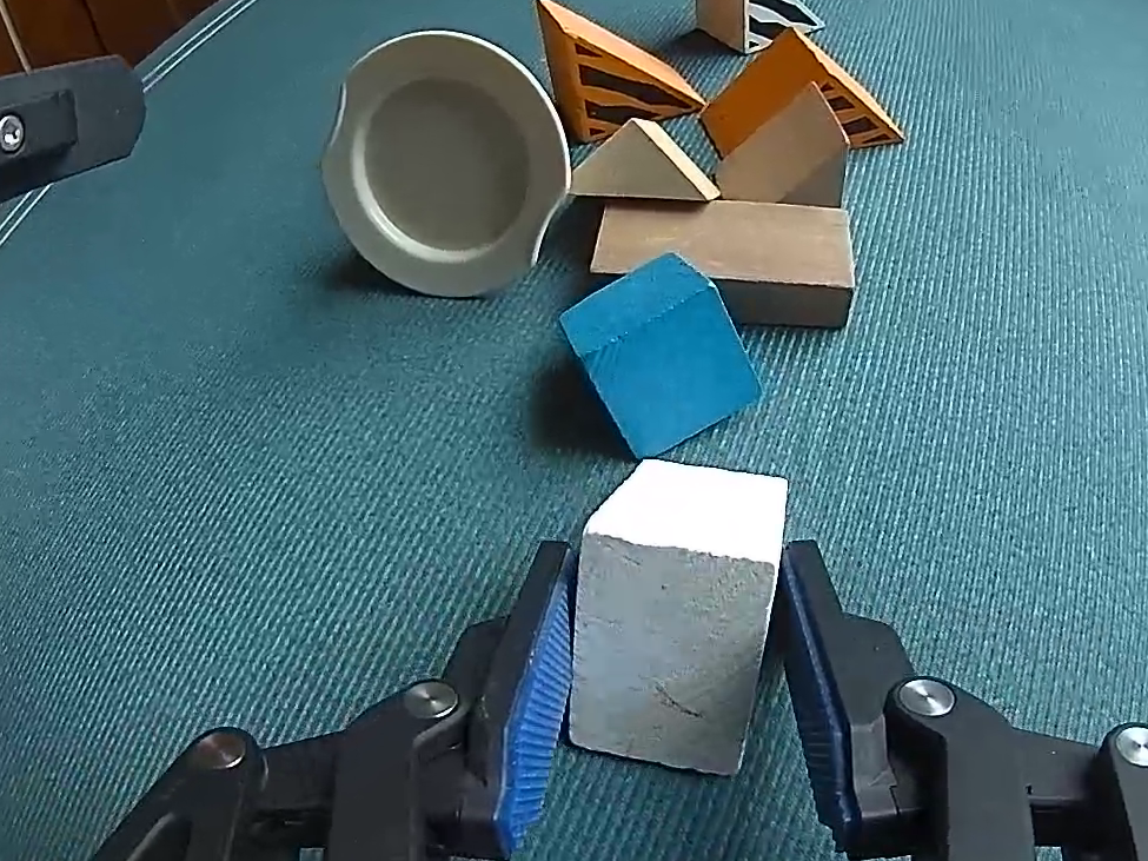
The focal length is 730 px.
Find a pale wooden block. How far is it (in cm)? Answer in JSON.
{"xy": [677, 567], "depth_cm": 10.7}
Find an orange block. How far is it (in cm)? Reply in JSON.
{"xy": [788, 63], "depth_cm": 19.5}
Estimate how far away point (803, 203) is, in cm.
17.8
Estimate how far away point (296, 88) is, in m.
0.257
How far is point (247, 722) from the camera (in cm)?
11.4
